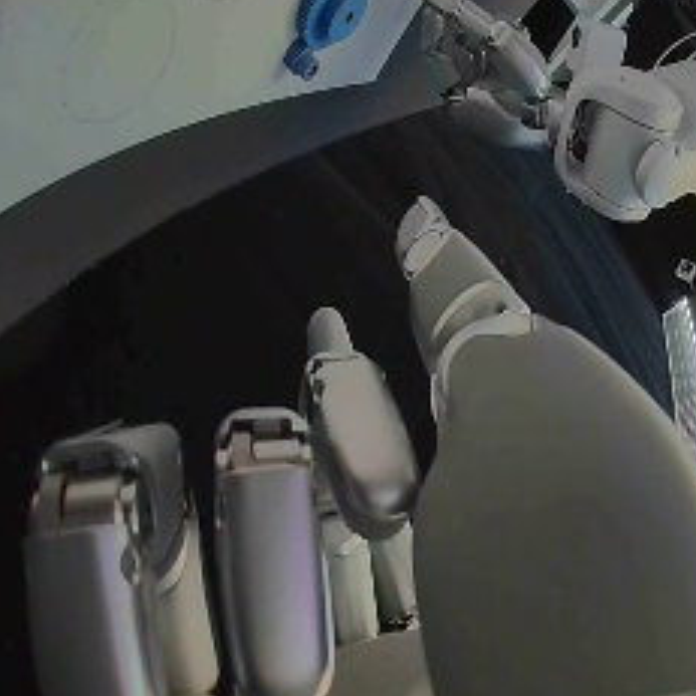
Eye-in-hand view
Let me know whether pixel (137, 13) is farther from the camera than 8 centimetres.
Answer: Yes.
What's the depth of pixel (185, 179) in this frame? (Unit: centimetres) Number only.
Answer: 30.4
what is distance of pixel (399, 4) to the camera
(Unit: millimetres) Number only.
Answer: 330
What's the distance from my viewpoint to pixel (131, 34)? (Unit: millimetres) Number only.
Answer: 166
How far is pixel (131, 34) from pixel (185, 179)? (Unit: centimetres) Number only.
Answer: 14.1
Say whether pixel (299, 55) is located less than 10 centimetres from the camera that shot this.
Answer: No.
